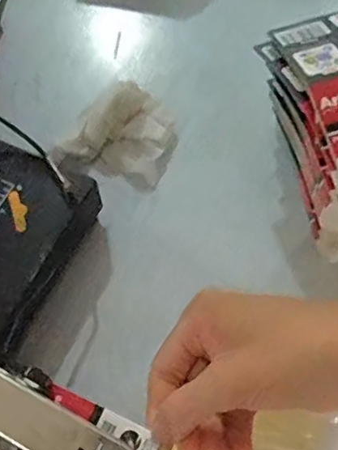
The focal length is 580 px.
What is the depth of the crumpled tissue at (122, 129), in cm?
44.4
